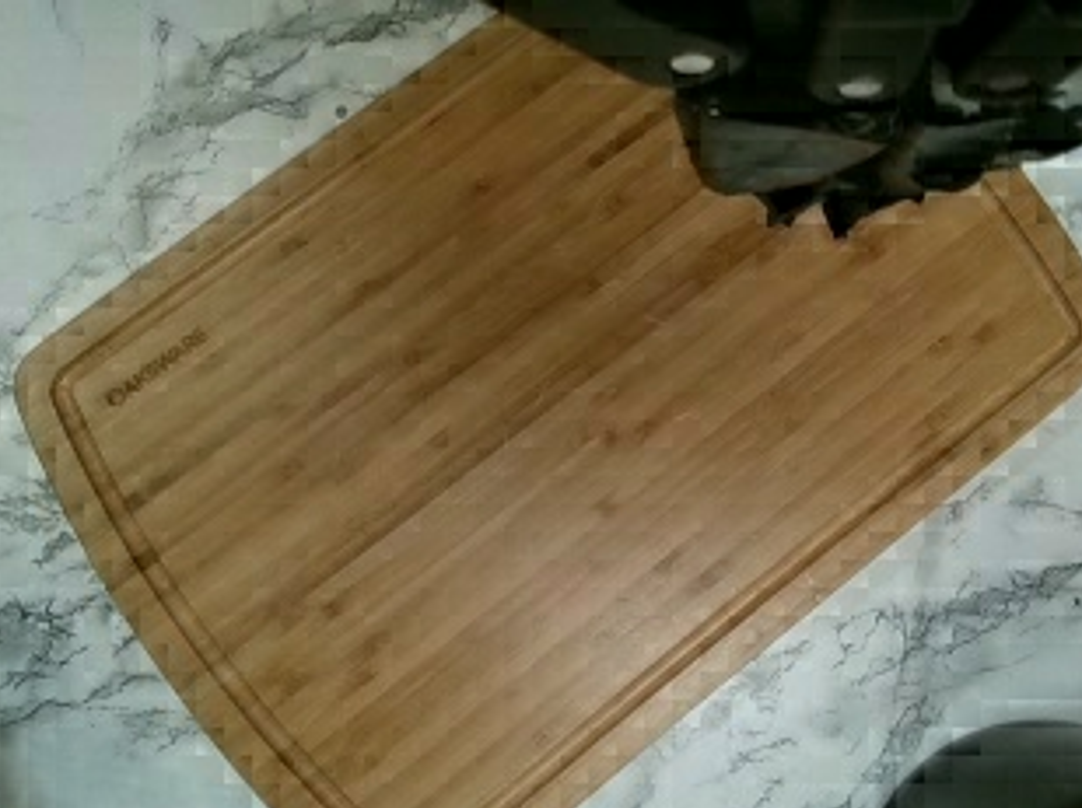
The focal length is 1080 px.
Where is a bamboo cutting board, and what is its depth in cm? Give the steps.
Pixel: (562, 435)
Endpoints: (365, 114), (759, 649)
Apparent size = √((759 - 365)² + (649 - 114)²) = 664 px
Actual size ≈ 29.3 cm
Depth = focal length × actual size / apparent size = 1080 × 29.3 / 664 = 47.7 cm
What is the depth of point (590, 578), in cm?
45.0
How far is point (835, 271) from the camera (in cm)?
47.5
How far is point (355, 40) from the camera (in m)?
0.511
